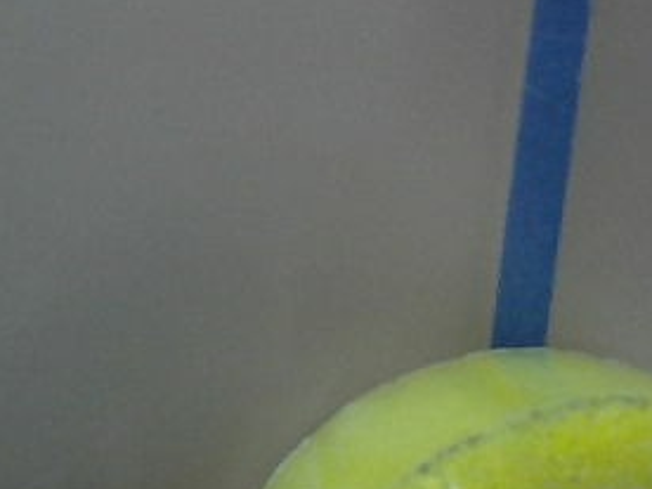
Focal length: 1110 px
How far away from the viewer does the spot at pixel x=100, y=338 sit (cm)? Estimated at 18.9 centimetres.
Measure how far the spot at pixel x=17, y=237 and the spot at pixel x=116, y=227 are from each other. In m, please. roughly 0.017 metres
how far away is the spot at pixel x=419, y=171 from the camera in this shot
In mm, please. It's roughly 196 millimetres from the lens.
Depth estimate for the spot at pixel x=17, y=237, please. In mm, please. Close to 187 millimetres.
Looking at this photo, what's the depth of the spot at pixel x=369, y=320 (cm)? Maybe 19.6 centimetres.
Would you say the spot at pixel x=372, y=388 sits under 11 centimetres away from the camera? no
